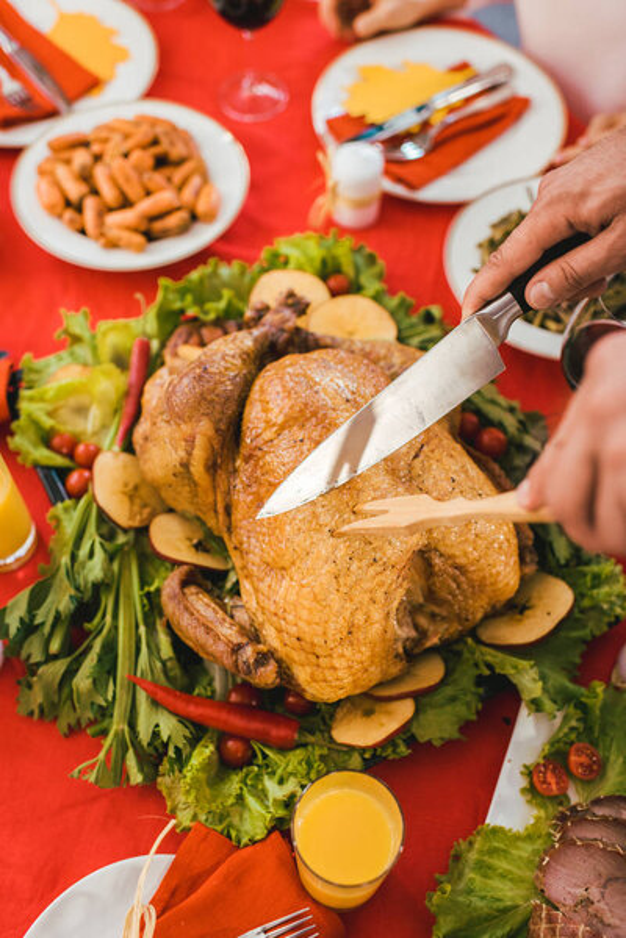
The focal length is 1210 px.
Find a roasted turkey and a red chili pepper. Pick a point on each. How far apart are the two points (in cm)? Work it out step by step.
Roasted turkey: at (299, 552), depth: about 82.8 cm
Red chili pepper: at (226, 715), depth: about 86.5 cm
Difference in the image plane: about 13.1 cm
Depth difference = 86.5 - 82.8 = 3.7 cm
Straight-line distance = sqrt(difference in the image plane^2 + depth difference^2) = sqrt(13.1^2 + 3.7^2) = 13.6 cm
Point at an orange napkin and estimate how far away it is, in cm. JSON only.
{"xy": [445, 144], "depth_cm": 121.1}
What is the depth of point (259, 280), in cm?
107.9
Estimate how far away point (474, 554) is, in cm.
84.6
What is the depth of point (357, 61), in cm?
126.1
